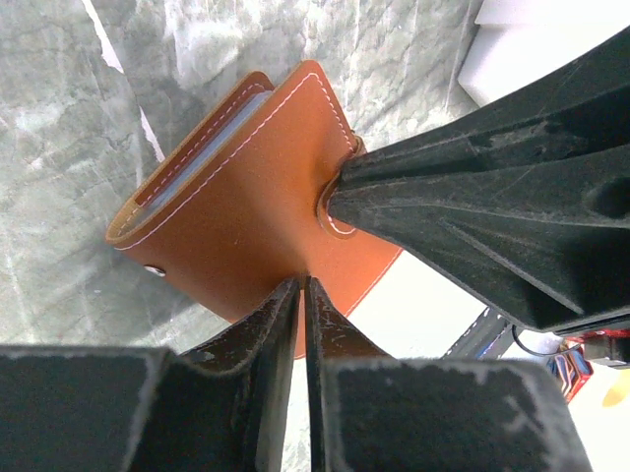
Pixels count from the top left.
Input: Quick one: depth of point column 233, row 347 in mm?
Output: Somewhere near 88 millimetres.
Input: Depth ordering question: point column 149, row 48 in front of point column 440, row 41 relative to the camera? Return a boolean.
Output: true
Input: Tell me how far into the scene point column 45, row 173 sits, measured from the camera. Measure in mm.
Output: The camera is 98 millimetres from point column 45, row 173.
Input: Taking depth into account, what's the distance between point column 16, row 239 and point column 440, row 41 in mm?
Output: It's about 184 millimetres.
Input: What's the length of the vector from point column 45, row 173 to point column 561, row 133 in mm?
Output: Somewhere around 132 millimetres.
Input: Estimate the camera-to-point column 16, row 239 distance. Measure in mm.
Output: It's about 99 millimetres away.
